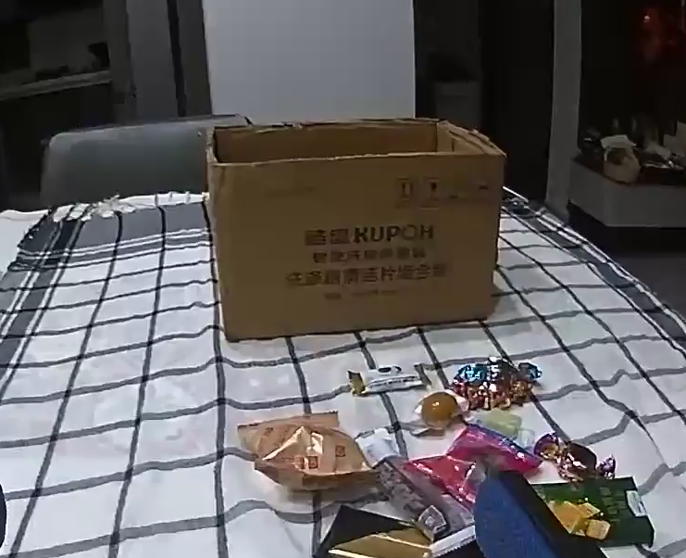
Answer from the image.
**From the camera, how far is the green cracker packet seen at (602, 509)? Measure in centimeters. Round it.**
About 29 cm

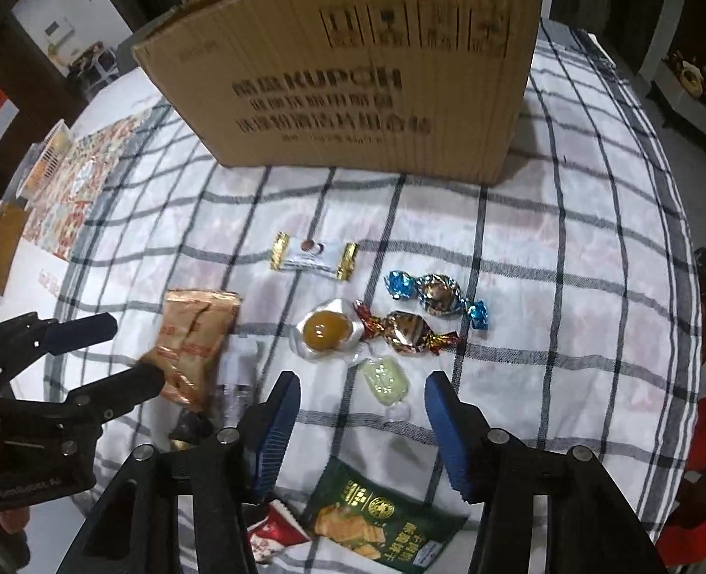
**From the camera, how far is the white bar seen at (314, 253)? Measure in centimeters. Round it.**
About 19 cm

